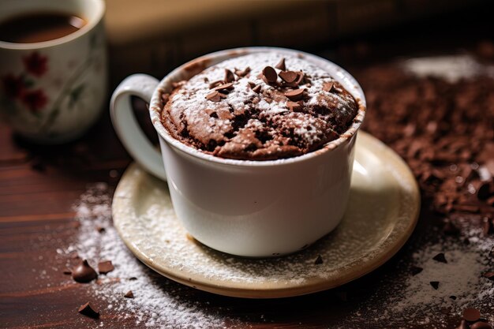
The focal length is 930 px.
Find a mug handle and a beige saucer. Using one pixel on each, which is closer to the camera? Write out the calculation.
Mug handle: pixel (132, 125), depth ≈ 46.9 cm
Beige saucer: pixel (288, 274), depth ≈ 41.3 cm
Compare the depths: 41.3 < 46.9
Closer: beige saucer
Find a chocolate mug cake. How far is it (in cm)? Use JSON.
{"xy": [259, 107], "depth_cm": 40.9}
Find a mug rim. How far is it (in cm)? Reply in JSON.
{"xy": [244, 51], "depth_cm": 45.6}
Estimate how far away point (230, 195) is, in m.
0.401
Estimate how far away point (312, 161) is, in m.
0.393
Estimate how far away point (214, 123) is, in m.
0.403
